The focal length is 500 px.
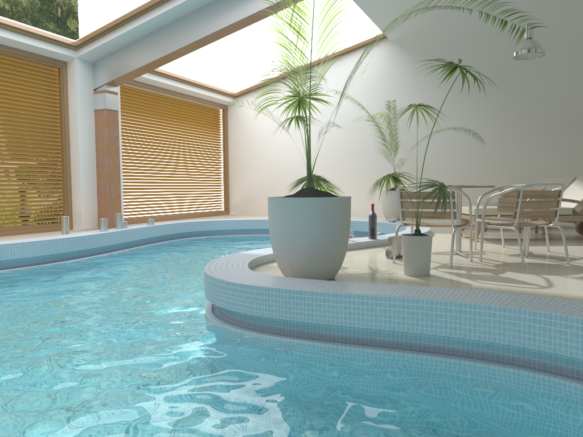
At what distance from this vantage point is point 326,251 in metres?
3.74

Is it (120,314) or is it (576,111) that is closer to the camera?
(120,314)

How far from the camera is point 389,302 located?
2950 mm

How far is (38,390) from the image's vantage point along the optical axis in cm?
246

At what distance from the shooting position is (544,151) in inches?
419

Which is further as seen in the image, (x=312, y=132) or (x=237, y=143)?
(x=237, y=143)

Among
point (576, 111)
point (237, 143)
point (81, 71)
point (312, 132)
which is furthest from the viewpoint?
point (237, 143)

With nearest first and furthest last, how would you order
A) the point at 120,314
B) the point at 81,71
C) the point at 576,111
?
the point at 120,314 → the point at 81,71 → the point at 576,111

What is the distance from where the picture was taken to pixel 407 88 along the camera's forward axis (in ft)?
38.6

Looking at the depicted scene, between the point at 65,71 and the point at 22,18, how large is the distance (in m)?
11.2

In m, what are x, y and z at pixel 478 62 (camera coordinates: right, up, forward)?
(4.11, 3.43, 11.09)

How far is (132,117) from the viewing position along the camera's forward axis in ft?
35.7

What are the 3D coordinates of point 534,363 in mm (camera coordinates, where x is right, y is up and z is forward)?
(1293, -770, 2683)

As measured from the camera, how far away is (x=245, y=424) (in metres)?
2.08

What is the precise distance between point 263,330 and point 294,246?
67cm

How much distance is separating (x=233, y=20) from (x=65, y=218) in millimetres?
4061

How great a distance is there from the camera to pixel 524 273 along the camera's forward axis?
4097 mm

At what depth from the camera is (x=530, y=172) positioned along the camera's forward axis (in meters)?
10.8

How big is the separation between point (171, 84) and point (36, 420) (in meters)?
10.0

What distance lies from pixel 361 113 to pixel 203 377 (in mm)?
10455

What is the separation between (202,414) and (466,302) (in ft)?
4.97

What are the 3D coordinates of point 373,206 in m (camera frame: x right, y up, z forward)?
(1.00, 0.14, 6.21)

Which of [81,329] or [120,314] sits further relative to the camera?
[120,314]
